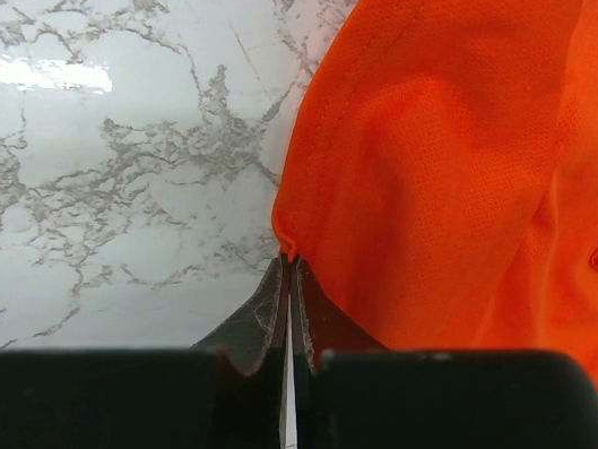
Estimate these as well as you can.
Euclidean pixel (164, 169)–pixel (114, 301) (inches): 1.9
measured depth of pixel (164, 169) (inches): 5.1
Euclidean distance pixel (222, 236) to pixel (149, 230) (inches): 0.9
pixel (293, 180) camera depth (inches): 5.6
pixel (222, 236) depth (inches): 5.7
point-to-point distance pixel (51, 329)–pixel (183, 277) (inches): 1.8
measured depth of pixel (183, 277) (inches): 5.8
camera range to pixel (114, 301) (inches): 5.7
